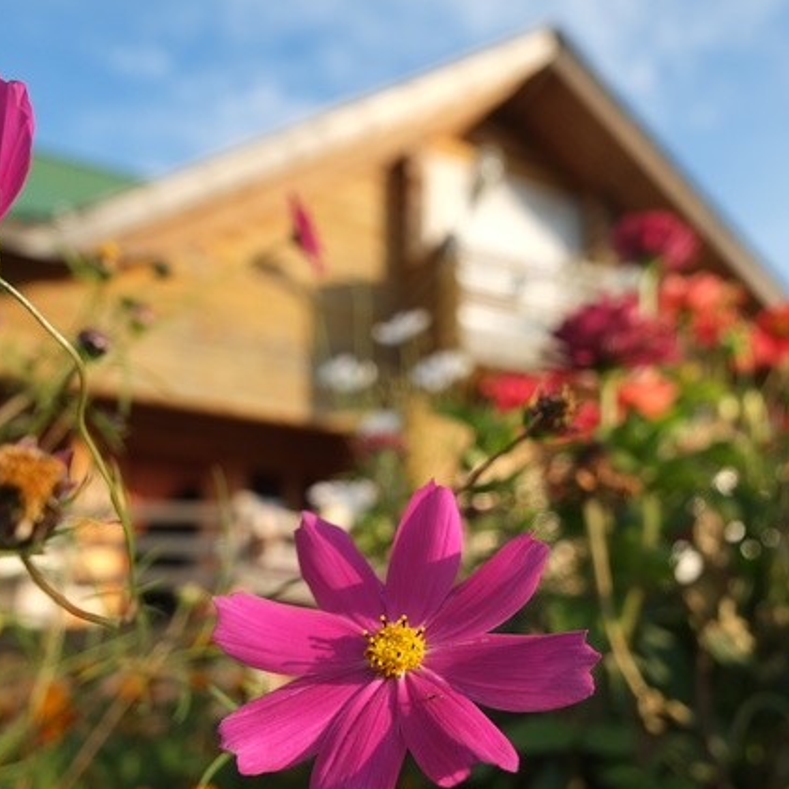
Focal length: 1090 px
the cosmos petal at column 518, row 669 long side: 3 centimetres
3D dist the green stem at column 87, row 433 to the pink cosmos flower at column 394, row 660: 8 centimetres
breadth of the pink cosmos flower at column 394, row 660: 8 centimetres
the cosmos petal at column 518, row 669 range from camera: 23 centimetres
